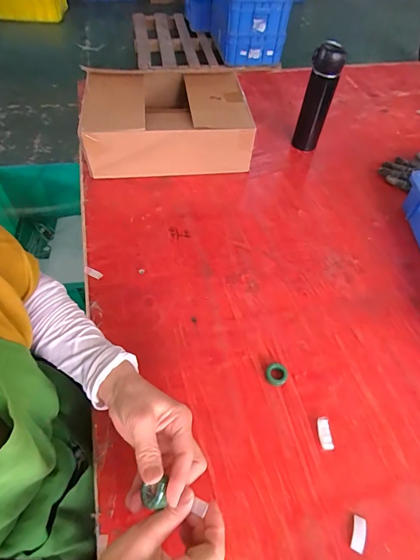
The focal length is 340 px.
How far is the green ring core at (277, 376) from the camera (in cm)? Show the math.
Edges: (276, 362), (276, 386)
Physical span ≈ 3.5 cm
Apparent span = 386 - 362 = 24 px
Distance from the camera = focal length * physical span / apparent span = 340 * 3.5 / 24 = 49.6 cm
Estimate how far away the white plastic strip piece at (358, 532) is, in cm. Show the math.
Edges: (360, 516), (356, 552)
Physical span ≈ 4.2 cm
Apparent span = sqrt((360 - 356)^2 + (552 - 516)^2) = 36 px
Distance from the camera = focal length * physical span / apparent span = 340 * 4.2 / 36 = 39.7 cm
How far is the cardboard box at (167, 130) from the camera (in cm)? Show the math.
Edges: (77, 127), (256, 128)
Physical span ≈ 39.3 cm
Apparent span = sqrt((256 - 77)^2 + (128 - 127)^2) = 179 px
Distance from the camera = focal length * physical span / apparent span = 340 * 39.3 / 179 = 74.6 cm
